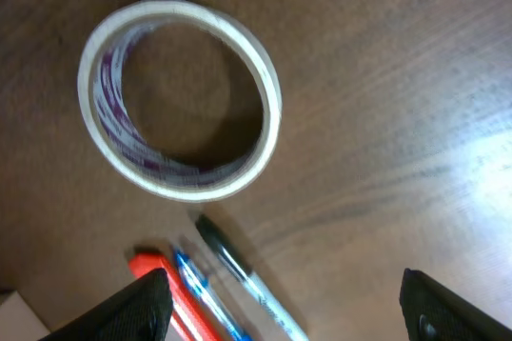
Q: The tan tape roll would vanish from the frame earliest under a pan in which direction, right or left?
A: right
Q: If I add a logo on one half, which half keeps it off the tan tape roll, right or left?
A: right
